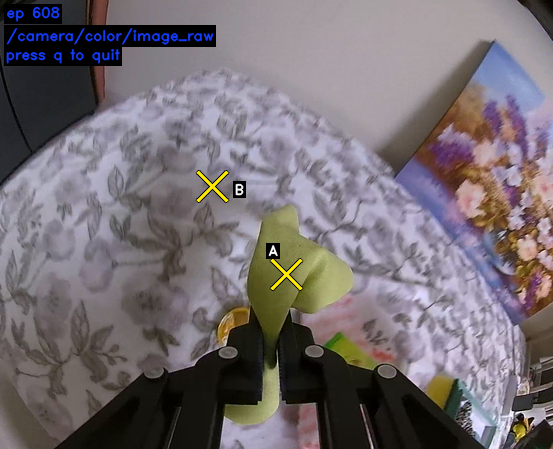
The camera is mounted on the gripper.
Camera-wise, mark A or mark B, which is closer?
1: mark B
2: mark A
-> 2: mark A
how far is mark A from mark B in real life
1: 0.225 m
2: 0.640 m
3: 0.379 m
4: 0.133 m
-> 1: 0.225 m
